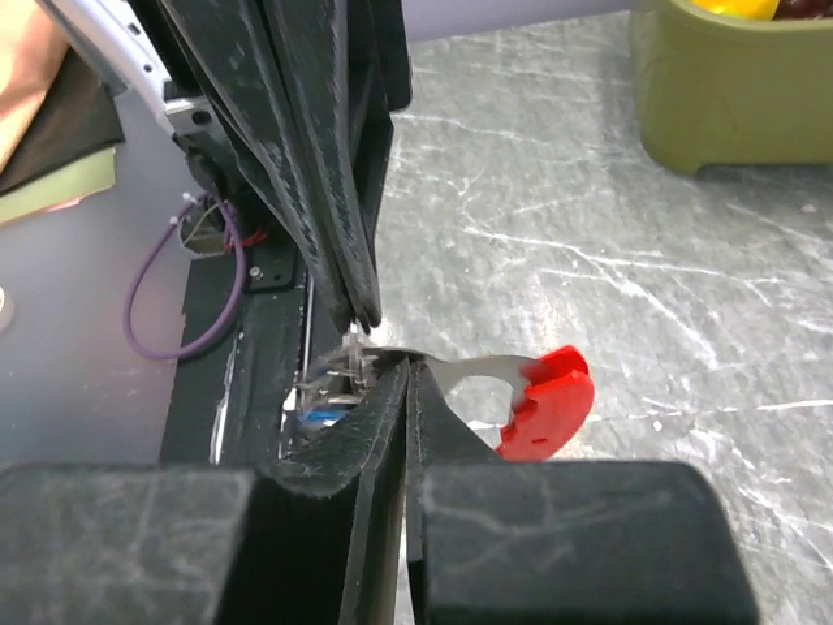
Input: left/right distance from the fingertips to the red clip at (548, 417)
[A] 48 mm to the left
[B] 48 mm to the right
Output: B
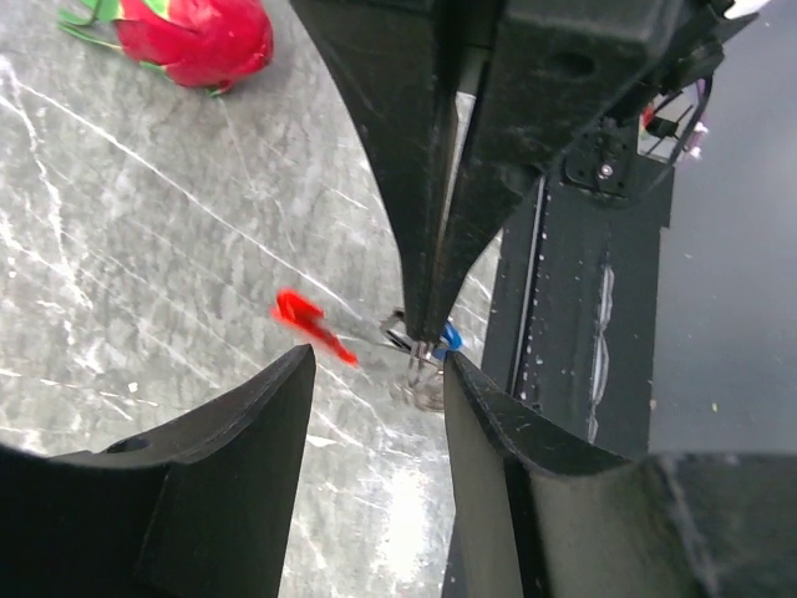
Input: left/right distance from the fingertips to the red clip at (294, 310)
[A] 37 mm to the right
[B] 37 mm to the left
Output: B
